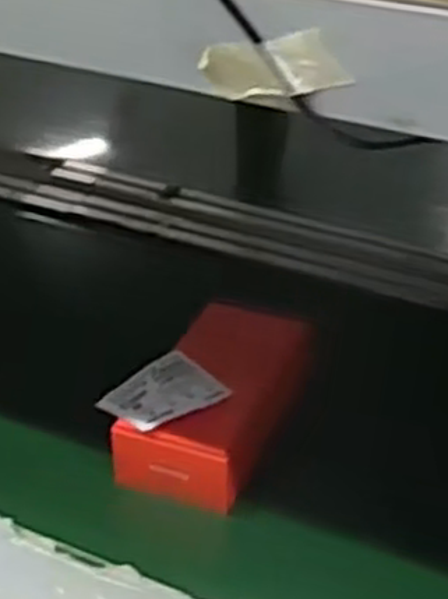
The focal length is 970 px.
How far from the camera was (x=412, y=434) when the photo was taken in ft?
3.00

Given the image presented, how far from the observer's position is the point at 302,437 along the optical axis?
930 mm

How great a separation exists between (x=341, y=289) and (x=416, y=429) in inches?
5.94

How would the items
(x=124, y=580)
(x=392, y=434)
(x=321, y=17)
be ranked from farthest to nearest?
1. (x=392, y=434)
2. (x=124, y=580)
3. (x=321, y=17)

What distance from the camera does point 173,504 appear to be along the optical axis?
2.306 ft

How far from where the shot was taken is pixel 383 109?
0.40 meters

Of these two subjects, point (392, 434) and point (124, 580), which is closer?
point (124, 580)

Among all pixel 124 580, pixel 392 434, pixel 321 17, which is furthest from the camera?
pixel 392 434

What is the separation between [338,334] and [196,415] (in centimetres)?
26.3

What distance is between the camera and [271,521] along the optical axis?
0.69m

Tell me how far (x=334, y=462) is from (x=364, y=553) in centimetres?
25.6

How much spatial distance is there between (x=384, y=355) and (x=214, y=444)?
295 mm

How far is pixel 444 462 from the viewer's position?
0.91 meters

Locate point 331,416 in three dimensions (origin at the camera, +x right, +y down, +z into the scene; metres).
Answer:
(0.104, 0.114, 0.929)

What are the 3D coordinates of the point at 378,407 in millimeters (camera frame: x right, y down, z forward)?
(148, 104, 923)

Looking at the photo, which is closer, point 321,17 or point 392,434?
point 321,17

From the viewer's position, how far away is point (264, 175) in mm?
1546

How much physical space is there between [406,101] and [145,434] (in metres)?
0.36

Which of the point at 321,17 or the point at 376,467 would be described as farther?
the point at 376,467

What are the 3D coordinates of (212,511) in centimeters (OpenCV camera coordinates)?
(-0.8, 15.4, 69.5)

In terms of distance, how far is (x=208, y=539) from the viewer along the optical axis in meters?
0.70

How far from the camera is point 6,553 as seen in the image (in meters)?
0.66

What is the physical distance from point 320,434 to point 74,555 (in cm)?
33.9
